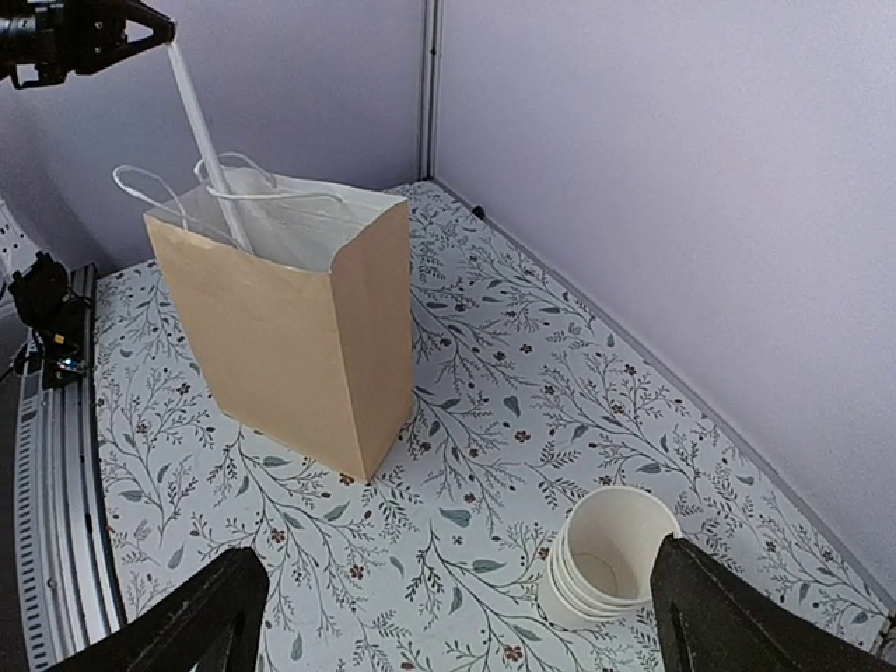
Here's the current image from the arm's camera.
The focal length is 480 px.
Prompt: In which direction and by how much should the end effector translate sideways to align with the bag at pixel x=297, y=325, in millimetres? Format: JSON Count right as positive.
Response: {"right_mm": -111}

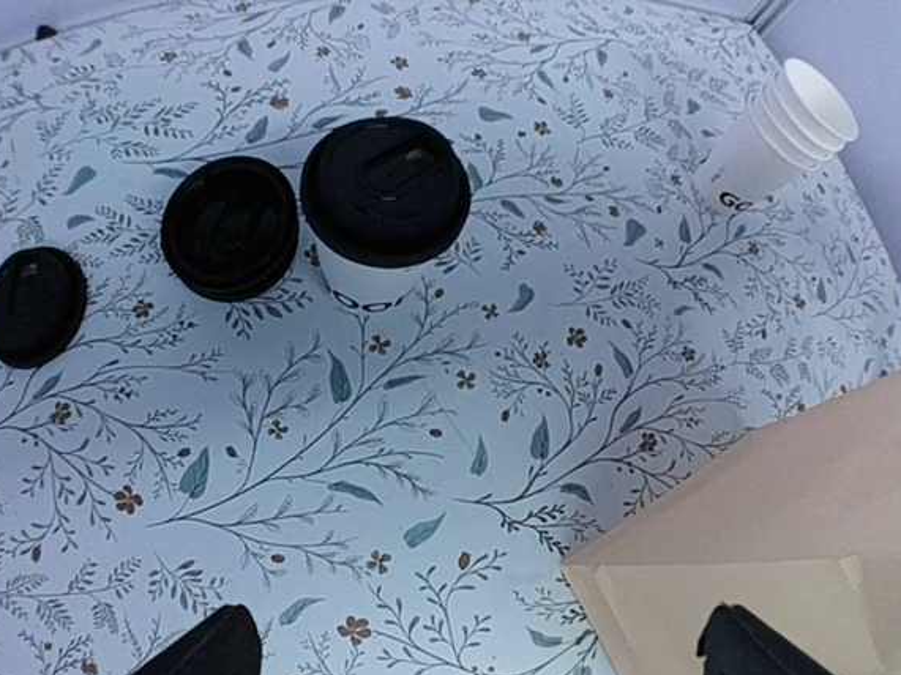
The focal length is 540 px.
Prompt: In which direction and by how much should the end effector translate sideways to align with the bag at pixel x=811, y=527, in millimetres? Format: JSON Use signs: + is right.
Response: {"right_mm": 118}

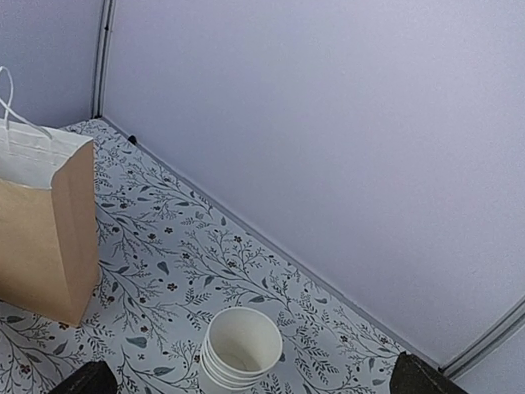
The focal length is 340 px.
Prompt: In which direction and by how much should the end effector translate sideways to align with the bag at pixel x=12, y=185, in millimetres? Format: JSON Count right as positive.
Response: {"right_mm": -240}

